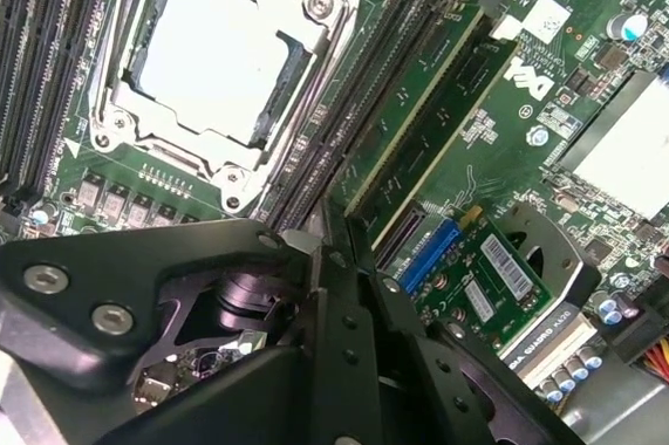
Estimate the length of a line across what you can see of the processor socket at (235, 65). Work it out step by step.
Real span ≈ 7.0 cm
Edge pixels: (129, 15), (316, 104)
Span in the image = sqrt((316 - 129)^2 + (104 - 15)^2) = 207 px
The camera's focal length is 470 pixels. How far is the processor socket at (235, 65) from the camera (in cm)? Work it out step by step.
Distance from the camera = focal length * real span / span in the image = 470 * 7.0 / 207 = 15.9 cm
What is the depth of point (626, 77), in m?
0.170
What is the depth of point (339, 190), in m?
0.180
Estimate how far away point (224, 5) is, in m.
0.151
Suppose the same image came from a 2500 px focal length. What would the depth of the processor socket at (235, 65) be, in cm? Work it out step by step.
Distance from the camera = focal length * real span / span in the image = 2500 * 7.0 / 207 = 84.5 cm
